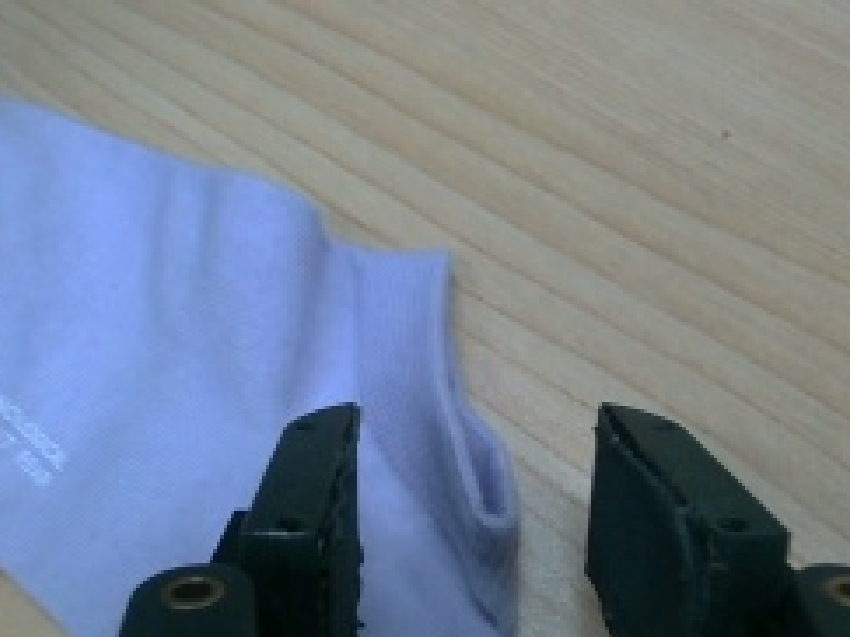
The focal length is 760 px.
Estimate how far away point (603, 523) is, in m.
0.093
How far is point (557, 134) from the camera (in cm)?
15.7
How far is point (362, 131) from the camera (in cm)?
16.4
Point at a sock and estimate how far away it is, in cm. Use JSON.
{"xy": [54, 309], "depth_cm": 14.5}
